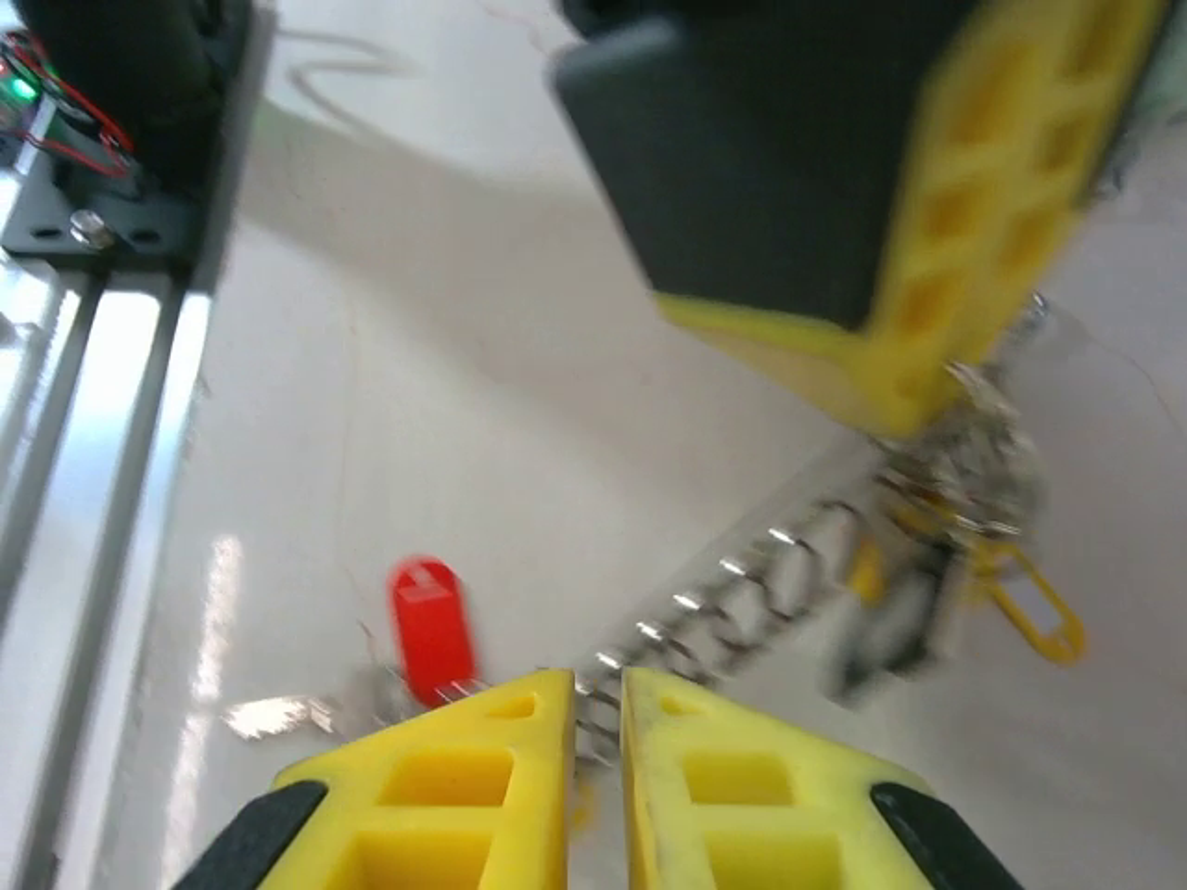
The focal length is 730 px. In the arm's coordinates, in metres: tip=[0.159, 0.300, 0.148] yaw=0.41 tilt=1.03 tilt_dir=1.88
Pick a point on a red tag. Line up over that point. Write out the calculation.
Red tag: pixel (431, 625)
Where the gripper would land: (523, 807)
Offset right in the picture ≈ -0.031 m
Offset up in the picture ≈ 0.051 m
Picture right, in the arm's axes = (cos(yaw), sin(yaw)) = (cos(0.41), sin(0.41)) = (0.917, 0.399)
Picture up, in the arm's axes = (-sin(yaw), cos(yaw)) = (-0.399, 0.917)
Move = offset right × picture right + offset up × picture up = -0.031 × (0.917, 0.399) + 0.051 × (-0.399, 0.917) = (-0.049, 0.034) m
Goal = tip + move = (0.159, 0.300) + (-0.049, 0.034) = (0.110, 0.334) m
Distance to move = √((-0.049)² + 0.034²) = 0.060 m
Lined up already (within 0.02 m)? 0.060 ≥ 0.02, so no
